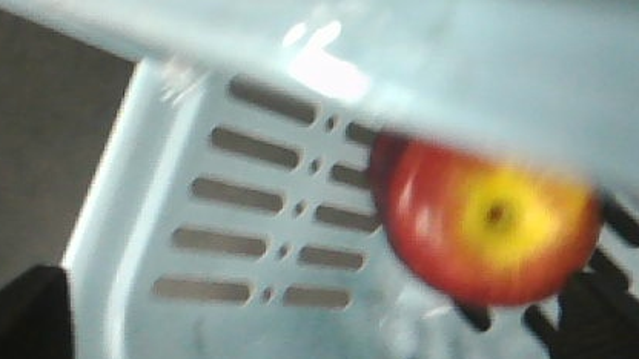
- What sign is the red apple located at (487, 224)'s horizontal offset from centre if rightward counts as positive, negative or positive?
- Positive
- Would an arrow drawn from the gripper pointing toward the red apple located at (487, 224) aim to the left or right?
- Right
